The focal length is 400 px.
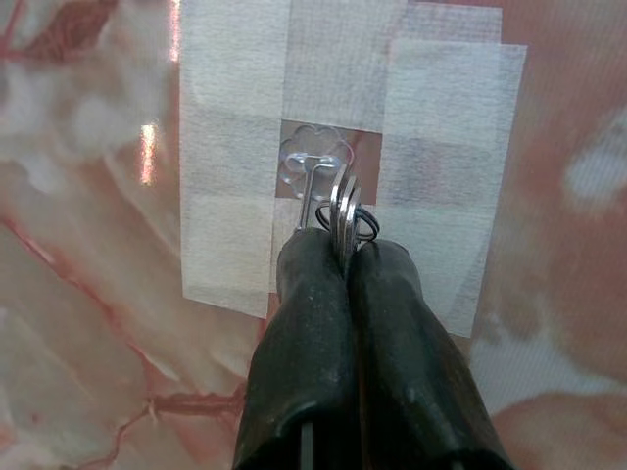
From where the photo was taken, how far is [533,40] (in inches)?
3.91

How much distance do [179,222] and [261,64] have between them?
6.2 centimetres

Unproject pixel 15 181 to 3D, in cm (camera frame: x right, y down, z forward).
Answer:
(-11.8, -2.0, 15.4)

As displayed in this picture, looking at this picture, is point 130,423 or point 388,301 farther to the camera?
point 130,423

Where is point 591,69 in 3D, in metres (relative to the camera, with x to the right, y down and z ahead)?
(0.069, -0.041, 0.099)

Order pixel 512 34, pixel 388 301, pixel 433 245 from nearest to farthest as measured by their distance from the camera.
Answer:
1. pixel 388 301
2. pixel 512 34
3. pixel 433 245

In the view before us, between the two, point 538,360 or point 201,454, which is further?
point 201,454

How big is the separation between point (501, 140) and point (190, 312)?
0.404ft

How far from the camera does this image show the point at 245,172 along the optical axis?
0.129 m

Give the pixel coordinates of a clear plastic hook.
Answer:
[312, 175]

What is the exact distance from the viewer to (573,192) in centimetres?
10.8

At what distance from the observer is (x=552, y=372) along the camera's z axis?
0.127 m

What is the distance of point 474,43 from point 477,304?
7.6 centimetres

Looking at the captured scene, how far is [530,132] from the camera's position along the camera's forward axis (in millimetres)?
106

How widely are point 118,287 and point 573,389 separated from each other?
6.64 inches

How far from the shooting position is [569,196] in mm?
109

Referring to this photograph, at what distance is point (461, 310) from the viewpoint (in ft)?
0.416

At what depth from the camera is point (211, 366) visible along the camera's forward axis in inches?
6.31
